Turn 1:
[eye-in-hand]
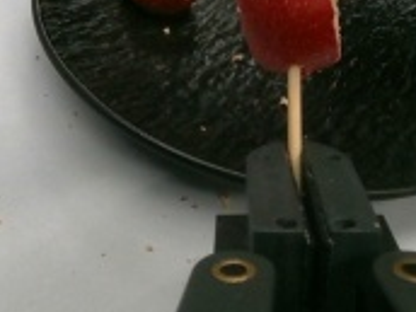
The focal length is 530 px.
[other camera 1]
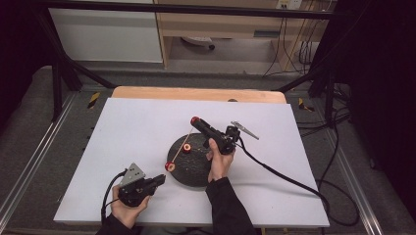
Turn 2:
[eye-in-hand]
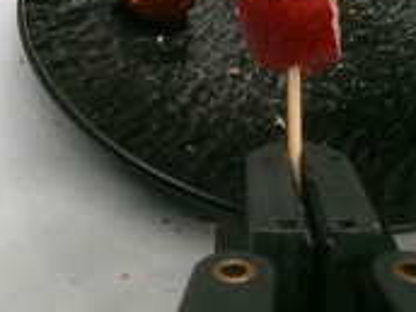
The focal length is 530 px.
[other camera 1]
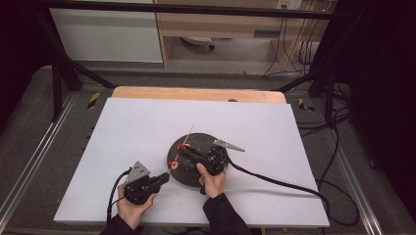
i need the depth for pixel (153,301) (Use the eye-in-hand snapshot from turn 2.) The depth at pixel (153,301) is 148 mm.
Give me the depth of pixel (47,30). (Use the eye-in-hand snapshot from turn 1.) Judging by eye, pixel (47,30) is 188 mm from the camera.
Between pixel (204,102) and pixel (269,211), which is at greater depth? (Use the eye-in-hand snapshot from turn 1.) As for pixel (204,102) and pixel (269,211), the farther away is pixel (204,102).
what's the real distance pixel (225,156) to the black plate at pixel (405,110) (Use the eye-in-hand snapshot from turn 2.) distance from pixel (225,156) to the black plate at pixel (405,110) is roughly 83 mm
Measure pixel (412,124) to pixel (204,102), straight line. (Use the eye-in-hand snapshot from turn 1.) Going straight from pixel (412,124) to pixel (204,102) covers 79 mm.
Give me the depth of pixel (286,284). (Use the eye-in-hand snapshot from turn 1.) Pixel (286,284) is at a depth of 78 mm.
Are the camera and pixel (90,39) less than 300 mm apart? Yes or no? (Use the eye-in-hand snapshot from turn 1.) Yes.
